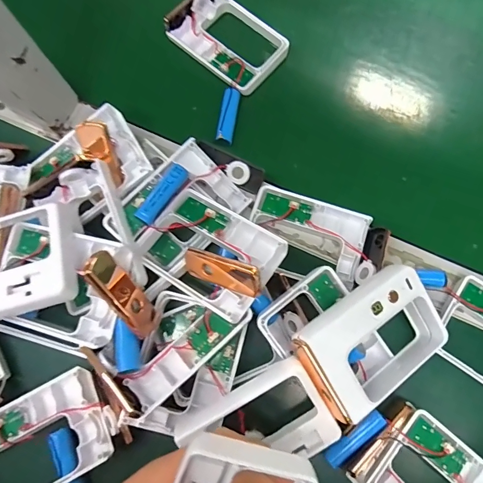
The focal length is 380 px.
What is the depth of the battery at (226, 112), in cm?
33.6
